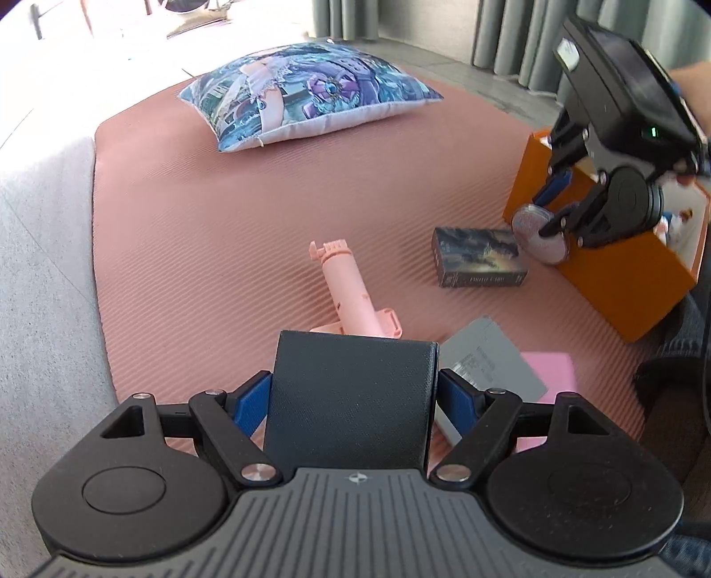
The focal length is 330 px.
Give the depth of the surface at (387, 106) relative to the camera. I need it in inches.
Approximately 17.0 inches
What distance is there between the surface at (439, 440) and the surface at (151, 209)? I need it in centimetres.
Approximately 44.3 centimetres
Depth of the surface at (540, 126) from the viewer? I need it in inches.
Approximately 21.0 inches
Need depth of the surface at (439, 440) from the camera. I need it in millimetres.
Approximately 227 millimetres
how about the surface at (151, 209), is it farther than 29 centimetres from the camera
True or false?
True
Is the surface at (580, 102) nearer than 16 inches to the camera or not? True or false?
True
